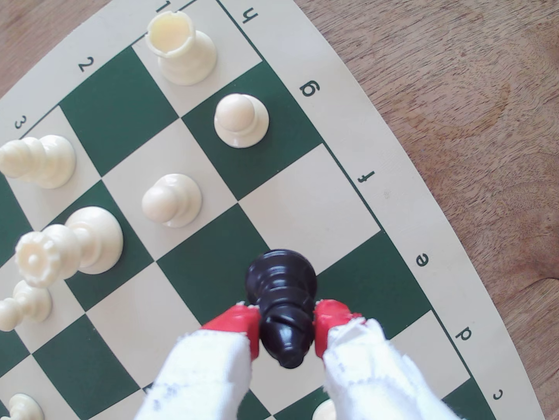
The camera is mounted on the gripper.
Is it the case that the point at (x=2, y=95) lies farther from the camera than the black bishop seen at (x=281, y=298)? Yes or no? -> yes
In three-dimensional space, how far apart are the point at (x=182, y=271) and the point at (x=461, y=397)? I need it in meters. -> 0.128 m
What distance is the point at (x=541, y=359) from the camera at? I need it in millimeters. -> 178 mm
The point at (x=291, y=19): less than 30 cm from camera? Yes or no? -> yes
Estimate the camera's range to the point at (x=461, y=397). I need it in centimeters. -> 17.8 cm
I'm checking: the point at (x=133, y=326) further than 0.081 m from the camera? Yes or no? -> yes
